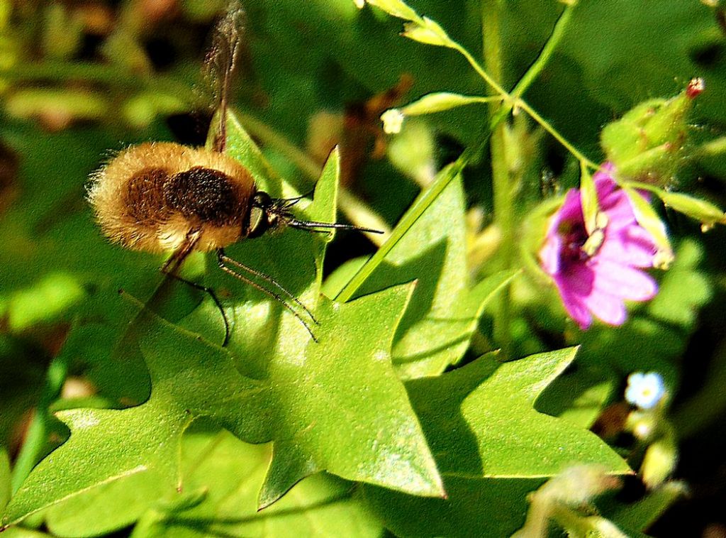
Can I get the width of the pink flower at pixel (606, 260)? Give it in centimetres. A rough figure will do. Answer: 1 centimetre
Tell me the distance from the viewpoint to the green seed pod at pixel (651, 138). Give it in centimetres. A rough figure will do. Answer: 7 centimetres
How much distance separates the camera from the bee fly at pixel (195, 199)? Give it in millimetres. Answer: 66 millimetres
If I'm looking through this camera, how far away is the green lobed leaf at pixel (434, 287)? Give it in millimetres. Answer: 76 millimetres
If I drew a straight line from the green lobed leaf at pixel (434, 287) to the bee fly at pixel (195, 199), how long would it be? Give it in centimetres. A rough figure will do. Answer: 2 centimetres
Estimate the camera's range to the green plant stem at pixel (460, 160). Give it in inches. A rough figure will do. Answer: 3 inches
